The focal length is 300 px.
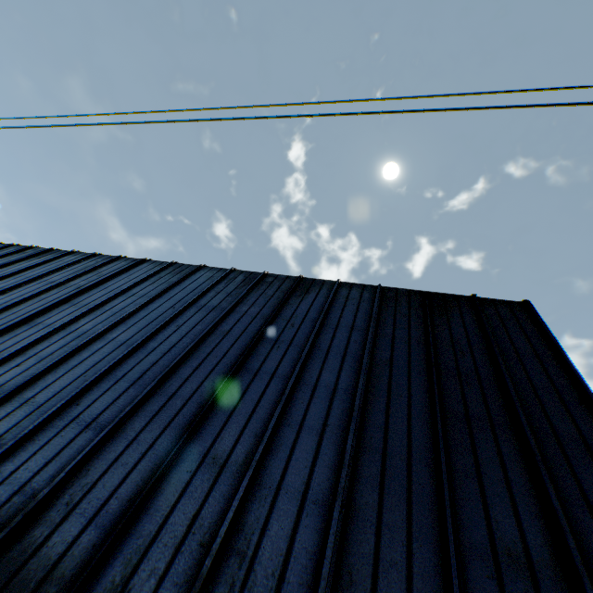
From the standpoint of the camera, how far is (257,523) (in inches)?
165

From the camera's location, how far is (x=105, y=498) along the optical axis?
4570 millimetres

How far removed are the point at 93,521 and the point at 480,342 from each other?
8.54 m

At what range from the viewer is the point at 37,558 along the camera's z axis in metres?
3.94

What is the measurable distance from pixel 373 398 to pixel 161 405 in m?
4.36

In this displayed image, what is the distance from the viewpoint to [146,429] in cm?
561

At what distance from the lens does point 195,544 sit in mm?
4016

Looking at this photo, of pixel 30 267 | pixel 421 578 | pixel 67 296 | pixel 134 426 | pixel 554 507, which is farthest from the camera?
pixel 30 267

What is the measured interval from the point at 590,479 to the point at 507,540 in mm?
1899

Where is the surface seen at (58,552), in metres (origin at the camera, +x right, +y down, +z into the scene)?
(-3.19, 3.44, 3.98)

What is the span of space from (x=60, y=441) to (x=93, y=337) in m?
3.28

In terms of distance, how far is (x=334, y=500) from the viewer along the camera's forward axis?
14.5 feet

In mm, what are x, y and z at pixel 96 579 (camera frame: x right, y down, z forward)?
(-2511, 3560, 3729)

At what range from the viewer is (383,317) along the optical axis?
8664 mm

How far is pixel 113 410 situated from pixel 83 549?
2.45 meters

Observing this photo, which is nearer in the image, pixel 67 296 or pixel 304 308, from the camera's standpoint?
pixel 304 308

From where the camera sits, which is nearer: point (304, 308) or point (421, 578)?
point (421, 578)

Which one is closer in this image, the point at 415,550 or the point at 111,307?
the point at 415,550

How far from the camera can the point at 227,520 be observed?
415cm

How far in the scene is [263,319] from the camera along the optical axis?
8781mm

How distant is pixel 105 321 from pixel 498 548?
10113mm

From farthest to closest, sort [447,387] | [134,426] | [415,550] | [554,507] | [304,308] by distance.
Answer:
[304,308] → [447,387] → [134,426] → [554,507] → [415,550]

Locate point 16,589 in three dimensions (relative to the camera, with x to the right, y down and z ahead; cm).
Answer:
(-347, 363, 367)
